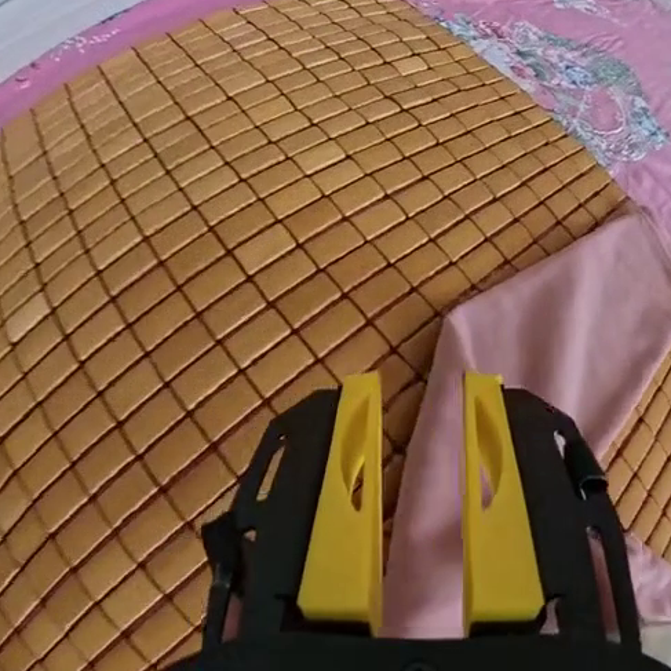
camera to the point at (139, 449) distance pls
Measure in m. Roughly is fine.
~0.21 meters

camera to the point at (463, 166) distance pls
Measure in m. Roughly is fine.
~0.30 meters

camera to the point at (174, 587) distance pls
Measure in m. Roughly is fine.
~0.18 meters

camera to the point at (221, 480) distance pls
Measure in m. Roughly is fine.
~0.21 meters

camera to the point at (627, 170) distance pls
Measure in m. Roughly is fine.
~0.34 meters

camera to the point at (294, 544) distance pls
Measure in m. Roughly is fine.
~0.07 meters

